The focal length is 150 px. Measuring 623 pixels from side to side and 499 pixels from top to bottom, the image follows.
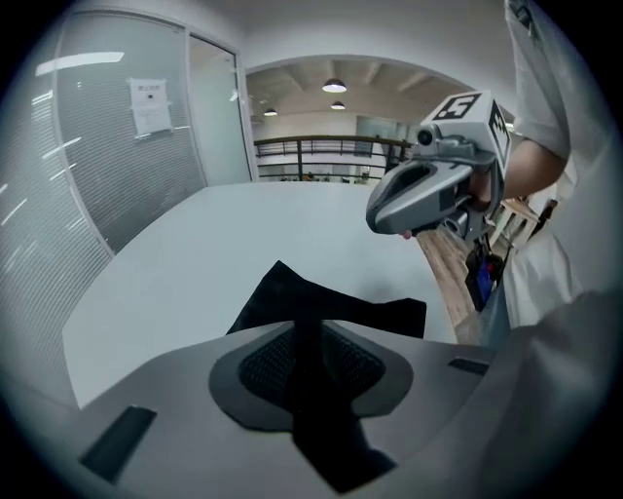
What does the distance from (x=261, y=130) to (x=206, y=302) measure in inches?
208.74

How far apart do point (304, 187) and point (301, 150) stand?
69.26 inches

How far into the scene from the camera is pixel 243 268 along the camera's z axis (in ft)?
0.860

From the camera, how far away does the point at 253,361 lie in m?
0.064

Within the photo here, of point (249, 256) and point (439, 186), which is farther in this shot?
point (249, 256)

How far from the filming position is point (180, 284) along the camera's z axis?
233 mm

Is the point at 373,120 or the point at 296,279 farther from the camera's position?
the point at 373,120

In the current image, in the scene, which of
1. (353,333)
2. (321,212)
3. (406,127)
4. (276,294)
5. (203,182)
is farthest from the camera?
(406,127)

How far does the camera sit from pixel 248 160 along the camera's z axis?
184.1 centimetres

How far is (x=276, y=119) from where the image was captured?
3564 mm

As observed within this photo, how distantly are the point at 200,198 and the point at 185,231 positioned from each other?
317mm

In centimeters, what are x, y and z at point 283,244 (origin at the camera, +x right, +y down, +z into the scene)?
(-5.2, -1.0, 31.1)

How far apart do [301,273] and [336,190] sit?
41.4 centimetres

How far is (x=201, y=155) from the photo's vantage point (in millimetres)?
1042

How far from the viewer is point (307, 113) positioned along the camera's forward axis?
3.543 metres

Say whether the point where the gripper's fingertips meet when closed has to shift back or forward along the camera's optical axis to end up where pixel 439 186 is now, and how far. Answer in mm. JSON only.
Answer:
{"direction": "back", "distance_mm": 23}

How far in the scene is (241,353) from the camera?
6.1 cm

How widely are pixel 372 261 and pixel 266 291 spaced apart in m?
0.195

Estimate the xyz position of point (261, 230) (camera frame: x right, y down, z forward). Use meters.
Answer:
(-0.116, -0.046, 0.352)

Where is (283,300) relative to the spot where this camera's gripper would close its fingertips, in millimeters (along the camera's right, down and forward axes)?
(-41, 17, 82)

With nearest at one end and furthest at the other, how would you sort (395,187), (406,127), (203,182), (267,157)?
1. (395,187)
2. (203,182)
3. (267,157)
4. (406,127)

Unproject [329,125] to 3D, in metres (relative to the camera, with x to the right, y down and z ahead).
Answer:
(0.678, -3.937, 3.818)

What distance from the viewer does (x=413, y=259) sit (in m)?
0.260

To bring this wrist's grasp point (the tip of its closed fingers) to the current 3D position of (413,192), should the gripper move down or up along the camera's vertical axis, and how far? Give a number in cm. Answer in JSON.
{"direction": "up", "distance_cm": 10.1}

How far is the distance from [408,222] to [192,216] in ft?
2.007

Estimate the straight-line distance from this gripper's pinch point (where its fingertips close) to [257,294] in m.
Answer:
0.115

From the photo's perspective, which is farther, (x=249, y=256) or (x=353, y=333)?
(x=249, y=256)
